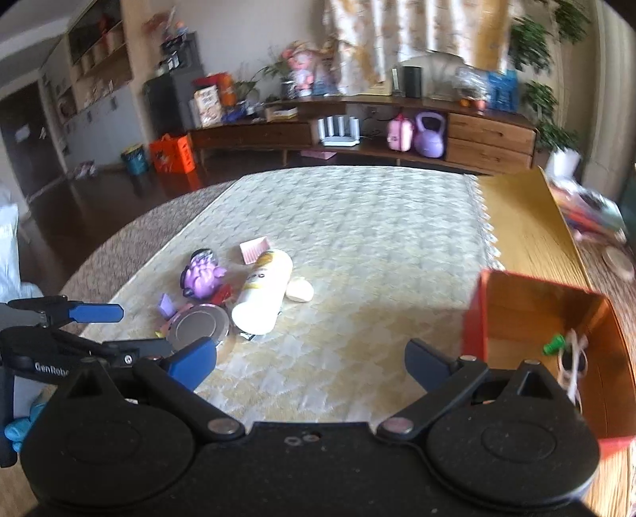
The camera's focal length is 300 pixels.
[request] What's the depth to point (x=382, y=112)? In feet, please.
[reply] 5.7
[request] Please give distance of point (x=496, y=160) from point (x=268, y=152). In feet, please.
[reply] 5.5
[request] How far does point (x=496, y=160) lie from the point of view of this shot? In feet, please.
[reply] 4.3
